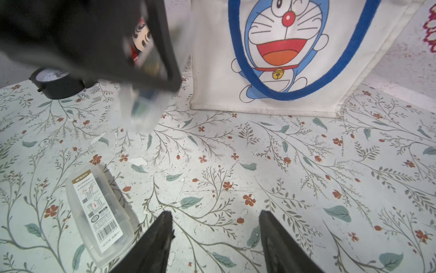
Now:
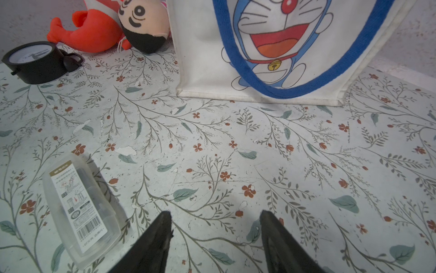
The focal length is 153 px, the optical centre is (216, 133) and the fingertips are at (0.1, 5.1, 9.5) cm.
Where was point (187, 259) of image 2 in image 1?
[193, 261]
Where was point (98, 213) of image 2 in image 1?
[114, 217]
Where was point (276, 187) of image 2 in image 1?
[274, 196]
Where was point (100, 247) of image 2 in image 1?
[116, 248]
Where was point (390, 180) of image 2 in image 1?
[381, 192]
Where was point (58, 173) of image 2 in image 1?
[79, 181]
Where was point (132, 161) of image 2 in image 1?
[143, 171]
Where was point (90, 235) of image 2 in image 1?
[108, 237]
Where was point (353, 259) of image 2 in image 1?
[345, 265]
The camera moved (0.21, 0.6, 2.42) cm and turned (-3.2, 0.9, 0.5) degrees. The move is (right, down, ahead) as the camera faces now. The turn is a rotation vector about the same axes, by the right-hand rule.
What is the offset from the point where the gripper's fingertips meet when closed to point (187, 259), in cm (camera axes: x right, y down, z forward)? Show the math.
Same point in image 1: (193, 261)
Lens distortion: small
With the camera's turn undone = (193, 261) rotated by (3.2, -0.9, -0.5) degrees = (193, 248)
Shift in y = 248 - 259 = -11 px
Pixels from centre = 248 - 133 = 115 px
Depth = (focal length * move down - pixels from centre * move ahead) / shift = (153 * 0.6 - 115 * 2.42) / (-11) = (91.8 - 278.3) / (-11) = -186.5 / (-11) = 17.0 cm
Right of the camera ≈ -3.2 cm
Down from the camera ≈ 13.1 cm
From the fingertips = (right, down, depth) - fingertips = (-3.2, 13.1, 17.0) - (0.1, 5.1, 9.5) = (-3.3, 8.0, 7.5) cm
Between the fingers? no
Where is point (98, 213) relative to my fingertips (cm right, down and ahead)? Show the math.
Same point in image 1: (114, 217)
Lens distortion: small
With the camera's turn undone = (114, 217) rotated by (3.2, -0.9, -0.5) degrees = (114, 208)
Shift in x = 114 - 98 = 16 px
Pixels from centre = 114 - 216 = -102 px
Depth = (focal length * move right - pixels from centre * move ahead) / shift = (153 * 0.21 - (-102) * 2.42) / 16 = (32.13 - (-246.84)) / 16 = 278.97 / 16 = 17.4 cm
Right of the camera ≈ -13.5 cm
Down from the camera ≈ 8.4 cm
From the fingertips = (right, down, depth) - fingertips = (-13.5, 8.4, 17.4) - (0.1, 5.1, 9.5) = (-13.6, 3.3, 7.9) cm
Between the fingers? no
